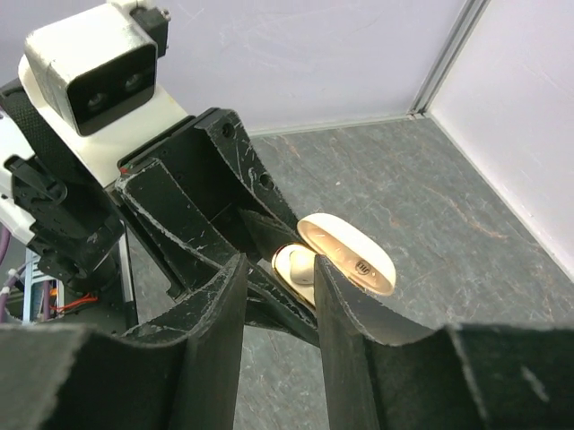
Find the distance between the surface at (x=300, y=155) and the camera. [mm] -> 690 millimeters.
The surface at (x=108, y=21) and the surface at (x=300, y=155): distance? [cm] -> 56.7 centimeters.
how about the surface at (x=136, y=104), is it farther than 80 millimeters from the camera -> Yes.
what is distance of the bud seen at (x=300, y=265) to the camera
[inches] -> 6.4 inches.
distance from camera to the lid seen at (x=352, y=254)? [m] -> 0.163 meters.
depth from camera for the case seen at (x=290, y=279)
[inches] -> 6.5 inches.
